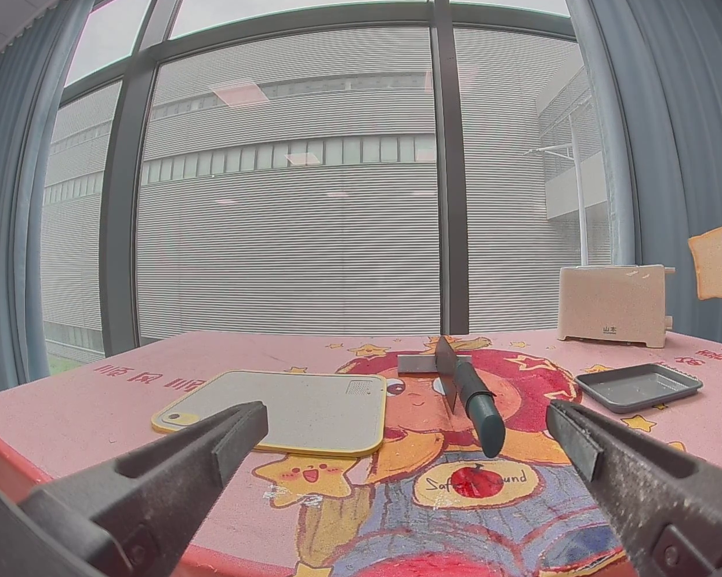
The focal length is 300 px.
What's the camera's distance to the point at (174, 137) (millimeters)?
1188mm
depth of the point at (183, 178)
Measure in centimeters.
119.1cm
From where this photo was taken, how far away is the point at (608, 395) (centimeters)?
28.6cm
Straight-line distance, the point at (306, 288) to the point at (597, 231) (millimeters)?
1144mm
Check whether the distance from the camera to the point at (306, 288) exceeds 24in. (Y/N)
Y
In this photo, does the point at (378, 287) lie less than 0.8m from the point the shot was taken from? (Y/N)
N
